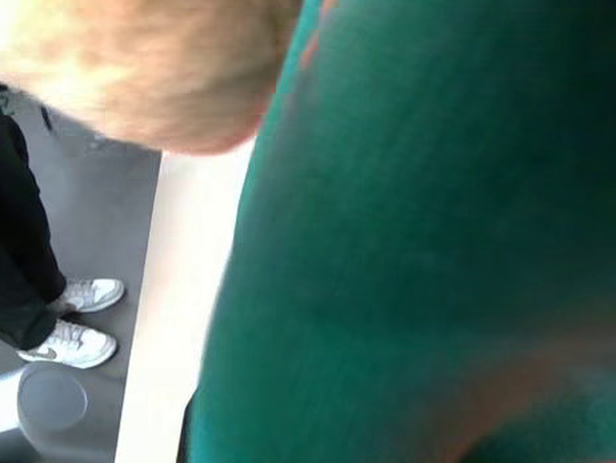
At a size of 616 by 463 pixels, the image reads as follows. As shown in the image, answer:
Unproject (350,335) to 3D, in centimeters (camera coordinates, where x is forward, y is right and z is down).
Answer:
(5.1, 0.4, 1.0)

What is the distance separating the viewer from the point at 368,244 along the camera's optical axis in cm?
5.0

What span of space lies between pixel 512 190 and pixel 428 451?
0.093 feet

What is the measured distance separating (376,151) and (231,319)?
0.022 meters

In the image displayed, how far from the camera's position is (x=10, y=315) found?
0.986 metres

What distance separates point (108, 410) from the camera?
39.7cm

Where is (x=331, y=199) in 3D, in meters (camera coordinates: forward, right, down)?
(0.051, 0.002, -0.003)

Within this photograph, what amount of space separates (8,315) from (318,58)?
3.669 ft

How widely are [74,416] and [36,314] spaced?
2.545 feet

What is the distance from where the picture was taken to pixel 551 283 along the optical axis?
5.2cm

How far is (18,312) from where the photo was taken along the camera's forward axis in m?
0.991

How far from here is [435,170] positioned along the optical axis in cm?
4.8

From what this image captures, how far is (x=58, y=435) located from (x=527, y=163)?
0.388 metres

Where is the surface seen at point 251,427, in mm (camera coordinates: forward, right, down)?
(53, -6, 20)

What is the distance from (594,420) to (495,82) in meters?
0.044

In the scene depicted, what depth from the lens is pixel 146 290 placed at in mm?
317

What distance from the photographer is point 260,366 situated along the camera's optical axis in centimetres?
5.2

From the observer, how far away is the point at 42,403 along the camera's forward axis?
35.1 cm
